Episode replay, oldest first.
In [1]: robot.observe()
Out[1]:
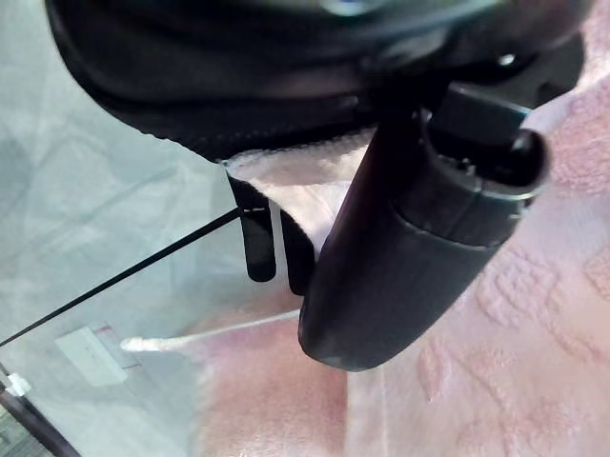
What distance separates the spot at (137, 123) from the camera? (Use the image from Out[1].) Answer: ~6.2 centimetres
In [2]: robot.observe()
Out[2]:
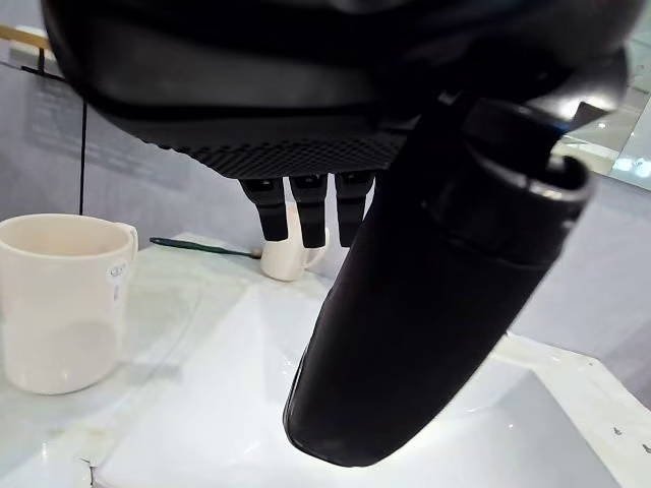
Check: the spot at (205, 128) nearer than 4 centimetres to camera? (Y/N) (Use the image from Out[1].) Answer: N
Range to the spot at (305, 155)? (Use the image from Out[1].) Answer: ~7.7 centimetres
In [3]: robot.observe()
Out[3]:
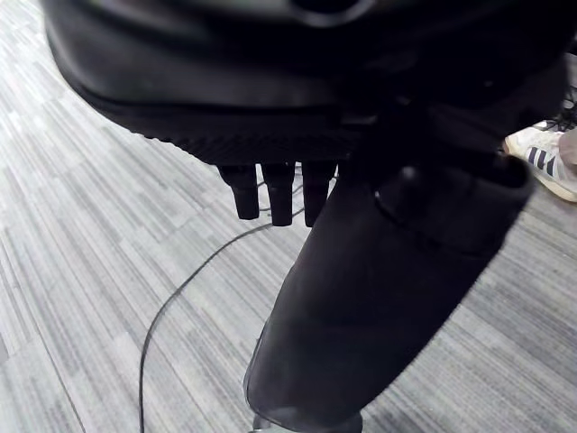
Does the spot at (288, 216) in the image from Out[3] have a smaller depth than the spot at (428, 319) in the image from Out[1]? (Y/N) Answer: N
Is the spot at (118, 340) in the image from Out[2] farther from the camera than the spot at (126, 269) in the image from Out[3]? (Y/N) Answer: N
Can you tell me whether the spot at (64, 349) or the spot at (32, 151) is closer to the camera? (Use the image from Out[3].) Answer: The spot at (64, 349)
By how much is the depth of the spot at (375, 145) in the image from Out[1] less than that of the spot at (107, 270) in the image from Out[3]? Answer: 69.6 centimetres
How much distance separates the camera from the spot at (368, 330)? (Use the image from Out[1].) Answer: ~6.9 centimetres
